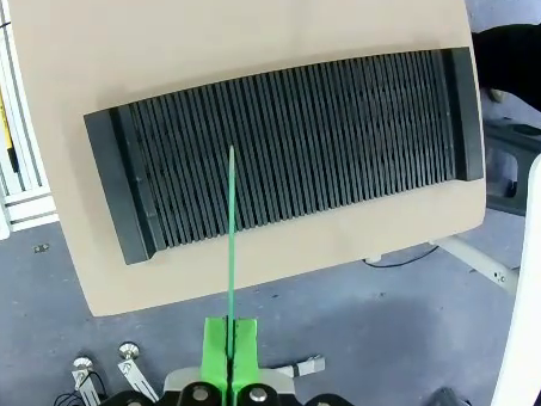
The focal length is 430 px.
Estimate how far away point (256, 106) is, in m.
0.479
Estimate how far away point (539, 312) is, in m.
0.669
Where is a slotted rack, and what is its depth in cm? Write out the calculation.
Location: (294, 152)
Edge pixels: (272, 72), (307, 213)
Span in the image = √((307 - 272)² + (213 - 72)²) = 145 px
Actual span ≈ 17.7 cm
Depth = focal length × actual span / span in the image = 430 × 17.7 / 145 = 52.5 cm
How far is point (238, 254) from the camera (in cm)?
54.9
